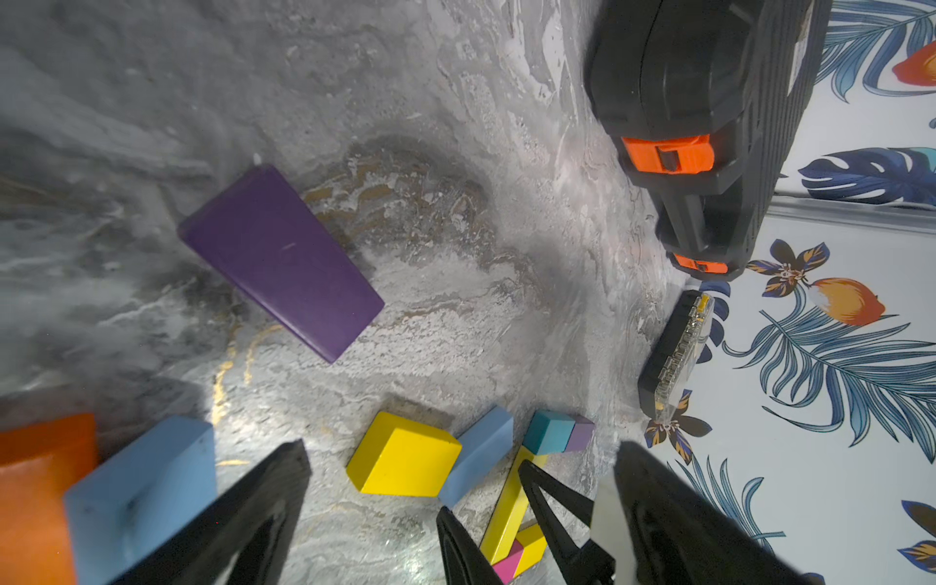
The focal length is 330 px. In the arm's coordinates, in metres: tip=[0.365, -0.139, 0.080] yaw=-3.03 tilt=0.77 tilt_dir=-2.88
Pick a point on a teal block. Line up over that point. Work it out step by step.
Teal block: at (551, 425)
Going straight down, the gripper lands at: (351, 360)
Gap right in the picture: about 0.154 m
Gap up in the picture: about -0.125 m
Picture right, in the arm's axes = (cos(yaw), sin(yaw)) = (cos(-3.03), sin(-3.03)) = (-0.994, -0.111)
Picture up, in the arm's axes = (-sin(yaw), cos(yaw)) = (0.111, -0.994)
Move = gap right * picture right + gap up * picture up = 0.154 * (-0.994, -0.111) + (-0.125) * (0.111, -0.994) = (-0.167, 0.107) m
New position = tip + move = (0.365, -0.139) + (-0.167, 0.107) = (0.198, -0.032) m
Length of the move = sqrt((-0.167)^2 + 0.107^2) = 0.198 m
Lined up to begin with (within 0.02 m)? 0.198 >= 0.02, so no
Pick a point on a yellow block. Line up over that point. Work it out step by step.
Yellow block: at (404, 458)
Going straight down, the gripper lands at: (351, 360)
Gap right in the picture: about 0.013 m
Gap up in the picture: about -0.051 m
Picture right, in the arm's axes = (cos(yaw), sin(yaw)) = (cos(-3.03), sin(-3.03)) = (-0.994, -0.111)
Picture up, in the arm's axes = (-sin(yaw), cos(yaw)) = (0.111, -0.994)
Move = gap right * picture right + gap up * picture up = 0.013 * (-0.994, -0.111) + (-0.051) * (0.111, -0.994) = (-0.019, 0.049) m
New position = tip + move = (0.365, -0.139) + (-0.019, 0.049) = (0.346, -0.090) m
Length of the move = sqrt((-0.019)^2 + 0.049^2) = 0.053 m
Lined up to begin with (within 0.02 m)? 0.053 >= 0.02, so no
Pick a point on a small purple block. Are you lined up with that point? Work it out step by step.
Small purple block: at (580, 437)
Going straight down, the gripper lands at: (351, 360)
Gap right in the picture: about 0.216 m
Gap up in the picture: about -0.181 m
Picture right, in the arm's axes = (cos(yaw), sin(yaw)) = (cos(-3.03), sin(-3.03)) = (-0.994, -0.111)
Picture up, in the arm's axes = (-sin(yaw), cos(yaw)) = (0.111, -0.994)
Move = gap right * picture right + gap up * picture up = 0.216 * (-0.994, -0.111) + (-0.181) * (0.111, -0.994) = (-0.235, 0.156) m
New position = tip + move = (0.365, -0.139) + (-0.235, 0.156) = (0.130, 0.017) m
Length of the move = sqrt((-0.235)^2 + 0.156^2) = 0.282 m
Lined up (within 0.02 m)? 0.282 >= 0.02, so no
